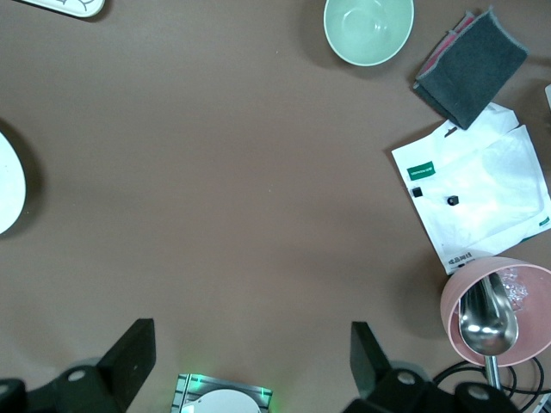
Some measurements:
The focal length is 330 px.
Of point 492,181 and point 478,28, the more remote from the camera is point 492,181.
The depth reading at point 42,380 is 664 millimeters.
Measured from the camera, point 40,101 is 507 millimeters away.
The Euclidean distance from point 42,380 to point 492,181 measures 929 millimeters.
